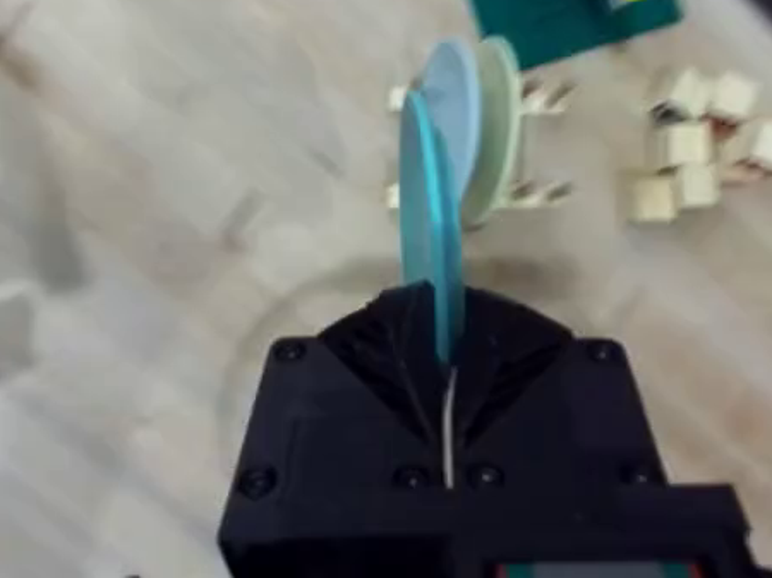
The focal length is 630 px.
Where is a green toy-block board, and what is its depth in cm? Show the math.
Location: (542, 9)
Opposite edges: (476, 14), (681, 14)
Apparent size = 681 − 476 = 205 px
True size ≈ 16.5 cm
Distance from the camera = focal length × true size ÷ apparent size = 630 × 16.5 ÷ 205 = 50.7 cm
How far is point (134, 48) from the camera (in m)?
0.425
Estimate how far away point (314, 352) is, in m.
0.148
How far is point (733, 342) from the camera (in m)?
0.501
